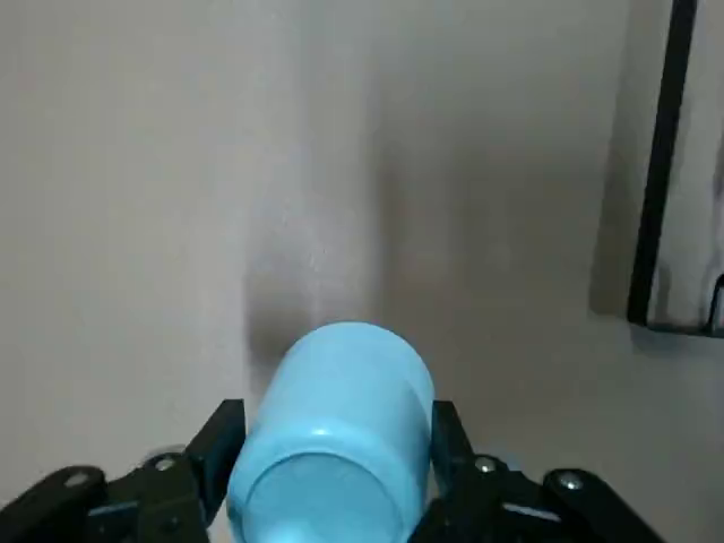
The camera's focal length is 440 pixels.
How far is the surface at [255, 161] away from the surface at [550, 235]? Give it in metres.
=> 0.129
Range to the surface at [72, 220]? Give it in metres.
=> 0.197
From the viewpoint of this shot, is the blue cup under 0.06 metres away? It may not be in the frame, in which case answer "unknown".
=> No
